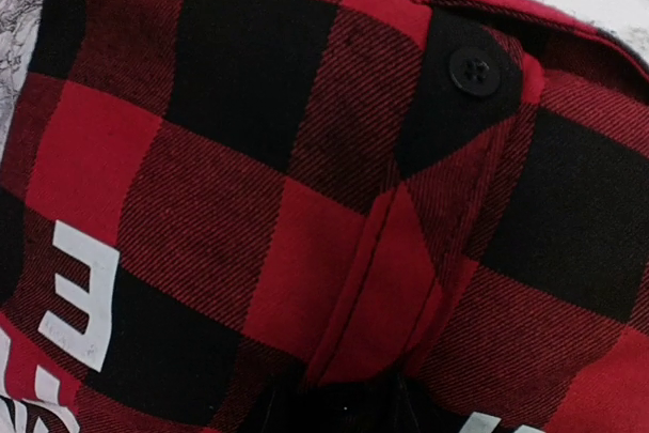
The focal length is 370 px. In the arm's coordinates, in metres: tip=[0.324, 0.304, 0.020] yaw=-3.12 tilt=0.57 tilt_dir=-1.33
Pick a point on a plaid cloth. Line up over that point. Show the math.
Plaid cloth: pixel (257, 189)
Spot straight below the gripper: (336, 403)
Gap right in the picture ≈ -0.015 m
Gap up in the picture ≈ 0.056 m
Picture right, in the arm's axes = (cos(yaw), sin(yaw)) = (cos(-3.12), sin(-3.12)) = (-1.000, -0.022)
Picture up, in the arm's axes = (-sin(yaw), cos(yaw)) = (0.022, -1.000)
Move = gap right × picture right + gap up × picture up = -0.015 × (-1.000, -0.022) + 0.056 × (0.022, -1.000) = (0.016, -0.056) m
Target = tip + move = (0.324, 0.304) + (0.016, -0.056) = (0.340, 0.248) m
Length of the move = √(0.016² + (-0.056)²) = 0.058 m
Already lined up (within 0.02 m)? 0.058 ≥ 0.02, so no
